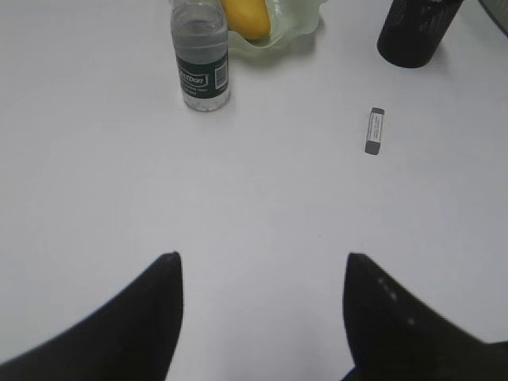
The bottle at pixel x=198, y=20 — how far ahead of the fingertips along the approach axis? No need to be exact.
Answer: 322 millimetres
from the fingertips, is the eraser under 200 millimetres away
Reply YES or NO.
Answer: NO
In this camera frame, is the bottle above or below where the gripper is pointing, i.e. should it move up or down?
Answer: Up
Relative to the gripper, is the bottle on the left? Reply YES or NO.
Answer: YES
